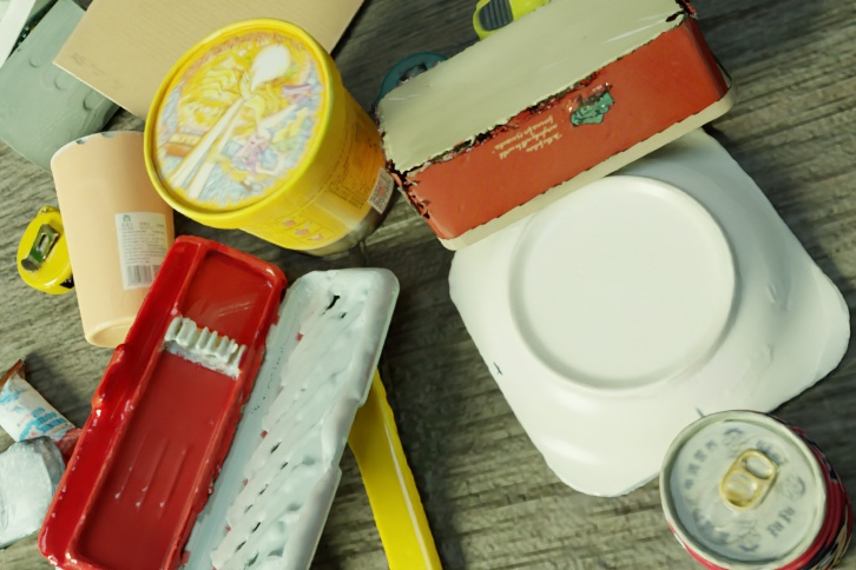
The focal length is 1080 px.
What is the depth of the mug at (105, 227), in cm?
68.8
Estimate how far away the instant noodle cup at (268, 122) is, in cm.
62.1
